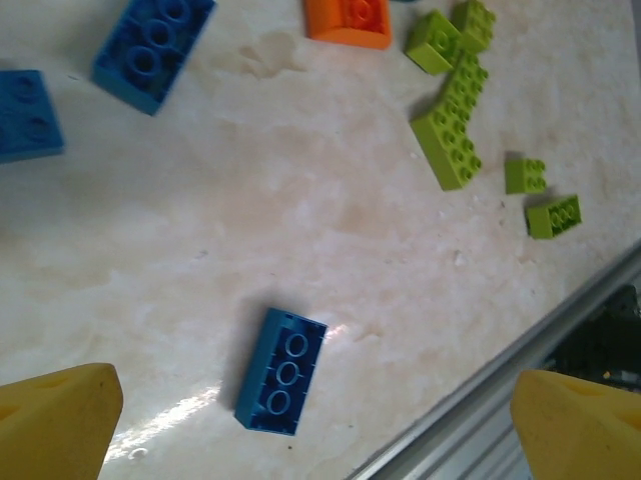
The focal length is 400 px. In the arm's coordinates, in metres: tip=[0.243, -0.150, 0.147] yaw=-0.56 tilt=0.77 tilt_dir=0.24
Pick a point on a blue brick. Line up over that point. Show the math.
Blue brick: at (281, 370)
Where the gripper would land: (173, 321)
Offset right in the image ~ 0.056 m
Offset up in the image ~ -0.029 m
Image right, in the arm's axes = (cos(yaw), sin(yaw)) = (cos(-0.56), sin(-0.56)) = (0.847, -0.531)
Image up, in the arm's axes = (-sin(yaw), cos(yaw)) = (0.531, 0.847)
Move = offset right * image right + offset up * image up = 0.056 * (0.847, -0.531) + (-0.029) * (0.531, 0.847) = (0.032, -0.054) m
New position = tip + move = (0.243, -0.150) + (0.032, -0.054) = (0.275, -0.204) m
Distance to move = sqrt(0.032**2 + (-0.054)**2) = 0.063 m
Lined up before moving (within 0.02 m)? 0.063 >= 0.02, so no
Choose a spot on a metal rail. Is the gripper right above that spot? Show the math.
Metal rail: at (560, 330)
Where the gripper would land: (173, 321)
Offset right in the image ~ 0.400 m
Offset up in the image ~ -0.036 m
Image right, in the arm's axes = (cos(yaw), sin(yaw)) = (cos(-0.56), sin(-0.56)) = (0.847, -0.531)
Image up, in the arm's axes = (-sin(yaw), cos(yaw)) = (0.531, 0.847)
Move = offset right * image right + offset up * image up = 0.400 * (0.847, -0.531) + (-0.036) * (0.531, 0.847) = (0.320, -0.243) m
New position = tip + move = (0.243, -0.150) + (0.320, -0.243) = (0.563, -0.393) m
Distance to move = sqrt(0.320**2 + (-0.243)**2) = 0.402 m
Lined up (within 0.02 m)? 0.402 >= 0.02, so no
